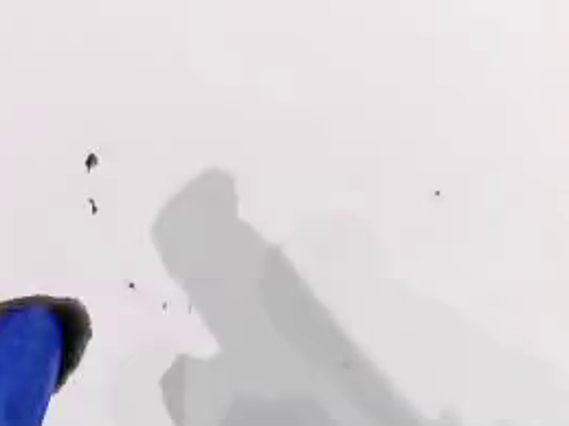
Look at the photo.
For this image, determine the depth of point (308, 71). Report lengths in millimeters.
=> 149
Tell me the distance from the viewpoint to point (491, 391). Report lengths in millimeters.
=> 124
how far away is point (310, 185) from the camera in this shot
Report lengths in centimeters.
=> 14.6
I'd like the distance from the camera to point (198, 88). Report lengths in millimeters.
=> 164
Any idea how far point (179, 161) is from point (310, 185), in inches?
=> 1.1
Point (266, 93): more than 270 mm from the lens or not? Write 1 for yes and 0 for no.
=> 0
